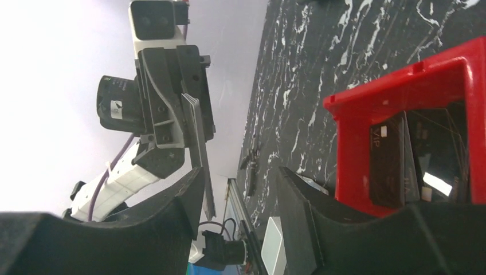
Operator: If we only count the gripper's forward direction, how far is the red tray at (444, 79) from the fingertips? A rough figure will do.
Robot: 47 millimeters
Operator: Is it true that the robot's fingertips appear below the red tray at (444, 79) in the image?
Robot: yes
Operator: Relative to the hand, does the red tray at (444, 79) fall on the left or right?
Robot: right
